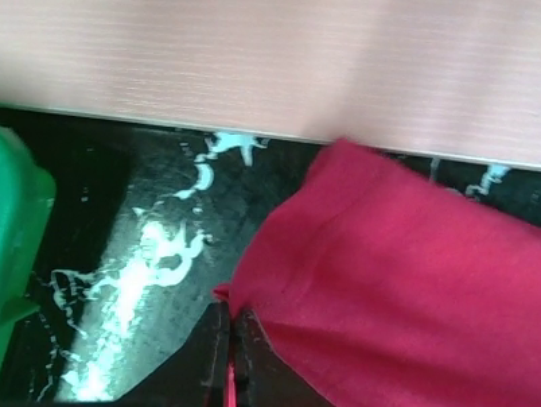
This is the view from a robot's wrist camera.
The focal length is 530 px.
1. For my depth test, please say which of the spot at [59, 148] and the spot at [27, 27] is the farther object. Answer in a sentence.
The spot at [59, 148] sits farther back.
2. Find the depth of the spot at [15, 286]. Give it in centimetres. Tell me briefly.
About 18.0 cm.
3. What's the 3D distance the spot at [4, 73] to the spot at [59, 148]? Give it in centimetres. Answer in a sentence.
The distance is about 3.5 cm.
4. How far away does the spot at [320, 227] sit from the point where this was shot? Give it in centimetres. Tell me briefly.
18.5 cm.
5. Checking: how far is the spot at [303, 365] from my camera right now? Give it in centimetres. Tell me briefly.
Looks like 18.2 cm.
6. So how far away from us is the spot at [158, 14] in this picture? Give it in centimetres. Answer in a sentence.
It's about 17.3 cm away.
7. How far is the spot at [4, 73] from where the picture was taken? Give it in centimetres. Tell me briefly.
Somewhere near 17.7 cm.
